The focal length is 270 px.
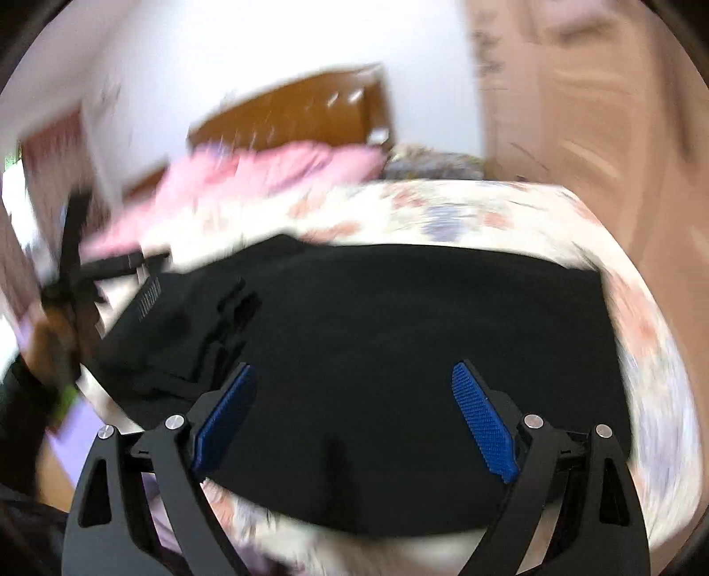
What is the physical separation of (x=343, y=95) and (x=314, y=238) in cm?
158.3

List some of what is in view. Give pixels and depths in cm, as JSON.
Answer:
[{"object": "black pants", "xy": [399, 337], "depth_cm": 22.0}]

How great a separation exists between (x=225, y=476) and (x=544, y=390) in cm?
24.0

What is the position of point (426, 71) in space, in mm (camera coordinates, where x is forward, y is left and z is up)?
(1265, -447, 1421)

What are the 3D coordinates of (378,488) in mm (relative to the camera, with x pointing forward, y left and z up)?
(139, -14, -122)

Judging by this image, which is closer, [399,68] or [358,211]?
[358,211]

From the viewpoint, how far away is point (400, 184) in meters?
0.513

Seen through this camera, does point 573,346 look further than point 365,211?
No

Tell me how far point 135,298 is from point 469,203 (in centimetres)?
52.5

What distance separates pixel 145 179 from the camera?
8.120 feet

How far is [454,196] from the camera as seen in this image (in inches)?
16.83

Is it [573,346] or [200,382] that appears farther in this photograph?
[200,382]

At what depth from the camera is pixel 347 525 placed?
12.1 centimetres

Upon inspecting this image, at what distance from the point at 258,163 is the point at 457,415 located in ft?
5.550

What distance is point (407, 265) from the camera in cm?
27.9

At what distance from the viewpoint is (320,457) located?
162 mm

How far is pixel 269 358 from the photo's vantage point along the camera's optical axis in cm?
24.0

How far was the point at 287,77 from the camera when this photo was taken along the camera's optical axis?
1490 mm
